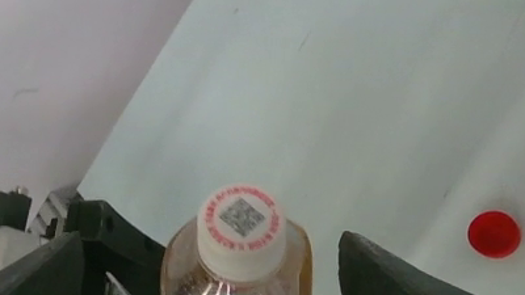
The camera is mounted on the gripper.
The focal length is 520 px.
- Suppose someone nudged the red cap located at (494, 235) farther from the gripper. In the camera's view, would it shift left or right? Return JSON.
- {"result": "right"}
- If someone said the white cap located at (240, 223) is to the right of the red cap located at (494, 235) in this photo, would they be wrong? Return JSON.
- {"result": "yes"}
